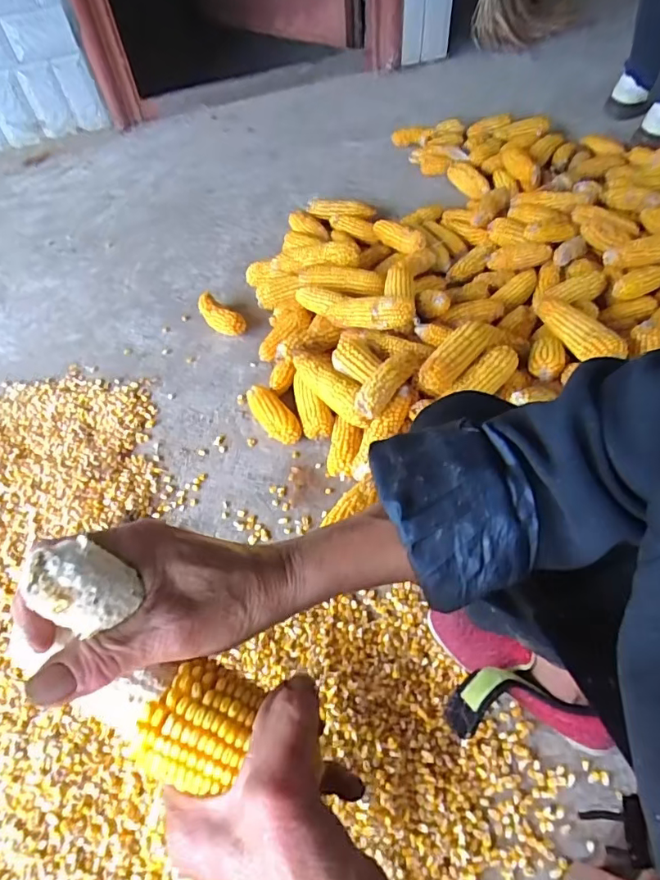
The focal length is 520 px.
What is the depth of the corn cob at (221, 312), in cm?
100.1
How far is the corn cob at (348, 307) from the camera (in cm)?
89.7
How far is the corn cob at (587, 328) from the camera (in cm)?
85.0
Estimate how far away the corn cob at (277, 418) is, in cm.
86.0
